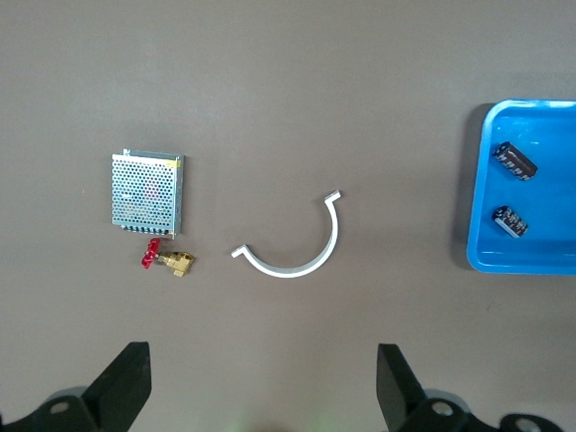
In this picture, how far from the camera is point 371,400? 69.5 cm
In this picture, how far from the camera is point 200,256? 64.7 cm
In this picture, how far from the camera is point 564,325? 65.5 cm
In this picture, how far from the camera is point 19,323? 68.2 cm
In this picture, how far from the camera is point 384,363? 13.9 cm
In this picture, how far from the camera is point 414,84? 57.9 cm
